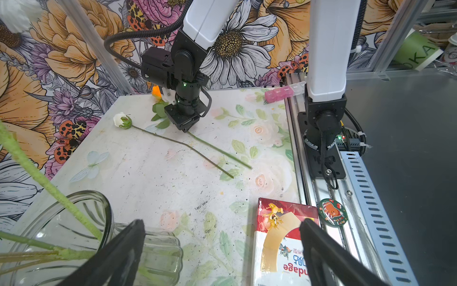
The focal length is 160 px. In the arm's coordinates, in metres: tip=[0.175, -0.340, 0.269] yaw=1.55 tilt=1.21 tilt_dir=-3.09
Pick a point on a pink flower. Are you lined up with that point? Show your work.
Pink flower: at (170, 217)
Spot straight below the gripper: (248, 272)
Offset right in the image ≈ -0.164 m
Offset up in the image ≈ 0.097 m
Image right, in the arm's axes = (cos(yaw), sin(yaw)) = (cos(1.55), sin(1.55)) = (0.021, 1.000)
Image up, in the arm's axes = (-sin(yaw), cos(yaw)) = (-1.000, 0.021)
Move = offset right × image right + offset up × image up = -0.164 × (0.021, 1.000) + 0.097 × (-1.000, 0.021) = (-0.100, -0.162) m
New position = tip + move = (0.175, -0.340) + (-0.100, -0.162) = (0.075, -0.502) m
Distance to move = √((-0.100)² + (-0.162)²) = 0.190 m
Lined up (within 0.02 m)? 0.190 ≥ 0.02, so no
